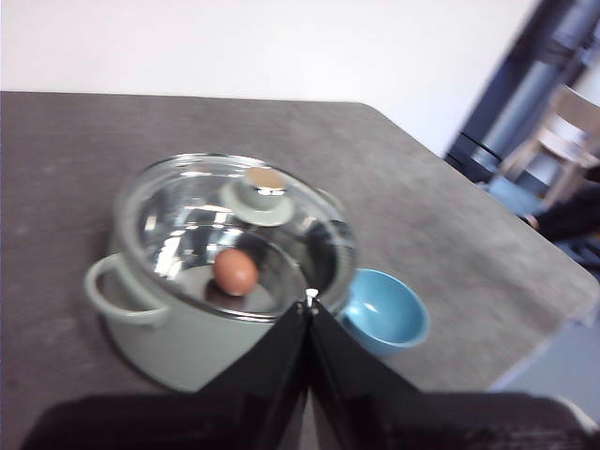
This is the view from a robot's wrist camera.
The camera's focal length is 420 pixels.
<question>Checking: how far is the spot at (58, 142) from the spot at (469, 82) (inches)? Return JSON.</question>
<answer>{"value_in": 56.2}</answer>
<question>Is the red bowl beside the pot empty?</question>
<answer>The bowl beside the pot is blue, not red, and it looks empty.</answer>
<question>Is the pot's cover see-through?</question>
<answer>Yes, you can see into the pot through it.</answer>
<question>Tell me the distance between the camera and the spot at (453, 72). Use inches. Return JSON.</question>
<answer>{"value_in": 58.7}</answer>
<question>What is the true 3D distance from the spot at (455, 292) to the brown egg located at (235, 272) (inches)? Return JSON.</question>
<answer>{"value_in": 15.8}</answer>
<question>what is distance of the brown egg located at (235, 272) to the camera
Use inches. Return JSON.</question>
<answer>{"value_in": 17.5}</answer>
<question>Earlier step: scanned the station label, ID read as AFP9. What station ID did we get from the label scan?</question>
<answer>The station ID from the scan was AFP9.</answer>
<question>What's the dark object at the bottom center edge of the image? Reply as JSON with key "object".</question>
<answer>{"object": "robot gripper"}</answer>
